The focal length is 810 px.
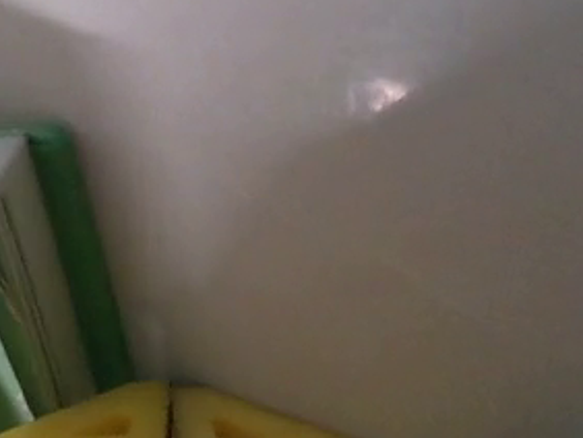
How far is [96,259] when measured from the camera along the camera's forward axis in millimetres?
87

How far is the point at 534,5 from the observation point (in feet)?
0.16

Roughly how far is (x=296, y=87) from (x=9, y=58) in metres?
0.04

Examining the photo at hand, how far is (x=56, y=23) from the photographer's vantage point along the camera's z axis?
0.243 ft

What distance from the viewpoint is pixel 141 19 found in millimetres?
67

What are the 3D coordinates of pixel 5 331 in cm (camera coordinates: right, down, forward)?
(-2.8, 1.1, 7.7)

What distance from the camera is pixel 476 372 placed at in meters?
0.07

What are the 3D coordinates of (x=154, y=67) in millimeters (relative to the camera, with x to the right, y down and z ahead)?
(-12, -13, 69)

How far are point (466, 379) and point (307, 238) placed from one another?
0.052 feet

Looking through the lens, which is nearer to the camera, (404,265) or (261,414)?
(404,265)

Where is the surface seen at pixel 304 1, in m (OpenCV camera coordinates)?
(0.001, -0.015, 0.056)

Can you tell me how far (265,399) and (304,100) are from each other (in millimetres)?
35

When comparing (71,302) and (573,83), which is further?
(71,302)

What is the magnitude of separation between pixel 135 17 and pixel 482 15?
3.1cm

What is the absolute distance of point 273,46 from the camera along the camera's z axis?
0.197ft

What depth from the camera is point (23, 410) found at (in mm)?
81

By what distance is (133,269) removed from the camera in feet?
0.28

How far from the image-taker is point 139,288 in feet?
0.29

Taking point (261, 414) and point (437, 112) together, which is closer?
point (437, 112)
